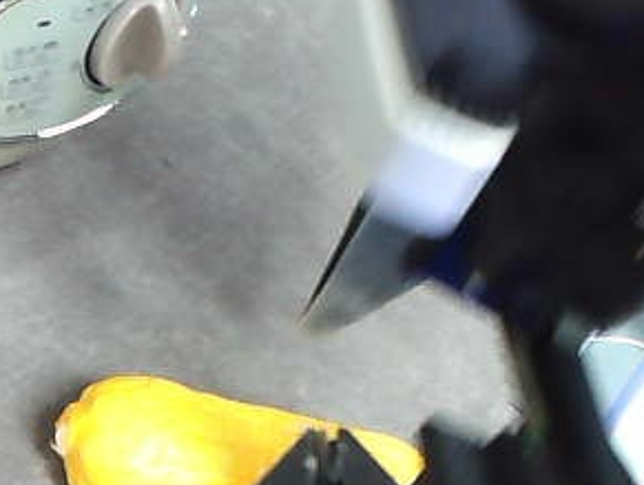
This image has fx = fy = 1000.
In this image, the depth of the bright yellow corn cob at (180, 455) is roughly 314 mm.
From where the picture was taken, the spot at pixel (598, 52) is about 185 mm away.
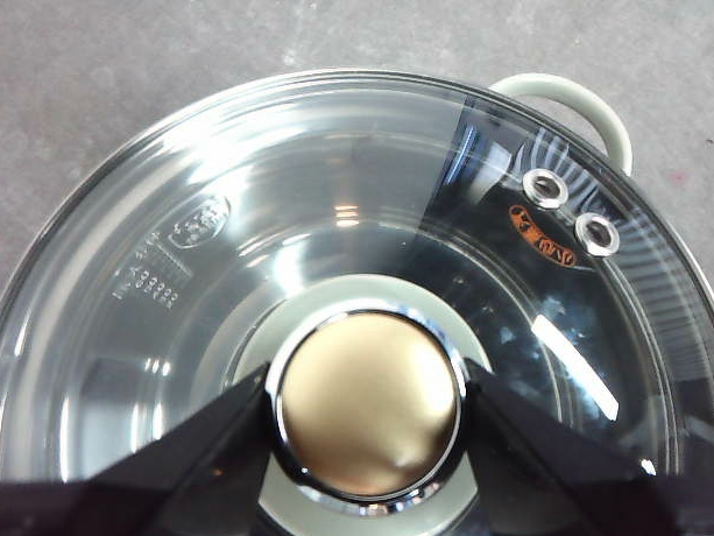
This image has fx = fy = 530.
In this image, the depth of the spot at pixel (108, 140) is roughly 341 mm.
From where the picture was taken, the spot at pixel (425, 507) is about 126 mm away.
